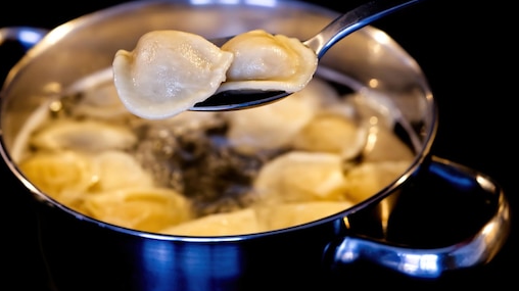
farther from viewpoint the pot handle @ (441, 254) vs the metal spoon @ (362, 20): metal spoon
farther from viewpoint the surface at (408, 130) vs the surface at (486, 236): surface at (408, 130)
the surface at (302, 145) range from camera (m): 0.56
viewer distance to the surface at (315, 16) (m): 0.57
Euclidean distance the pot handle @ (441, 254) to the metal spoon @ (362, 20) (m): 0.12
